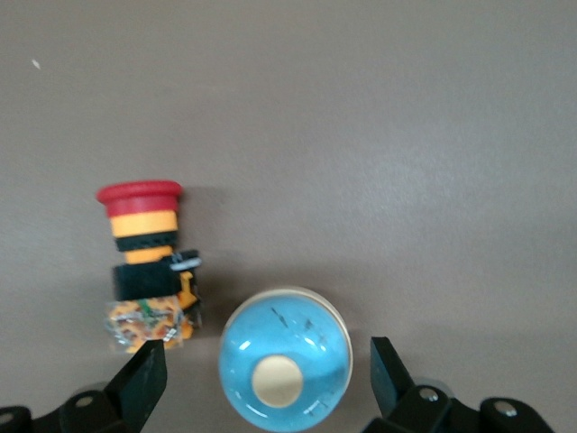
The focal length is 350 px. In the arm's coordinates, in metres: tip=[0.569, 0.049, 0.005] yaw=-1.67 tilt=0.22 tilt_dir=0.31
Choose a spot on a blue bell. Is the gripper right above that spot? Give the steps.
Blue bell: at (285, 363)
Where the gripper would land: (267, 344)
Gap right in the picture ≈ 0.010 m
Gap up in the picture ≈ -0.003 m
Picture right, in the arm's axes = (cos(yaw), sin(yaw)) = (cos(-1.67), sin(-1.67)) = (-0.099, -0.995)
Picture up, in the arm's axes = (-sin(yaw), cos(yaw)) = (0.995, -0.099)
Move = gap right × picture right + gap up × picture up = 0.010 × (-0.099, -0.995) + (-0.003) × (0.995, -0.099) = (-0.004, -0.010) m
Goal = tip + move = (0.569, 0.049) + (-0.004, -0.010) = (0.565, 0.039) m
Distance to move = √((-0.004)² + (-0.010)²) = 0.011 m
Lined up (within 0.02 m)? 0.011 < 0.02, so yes
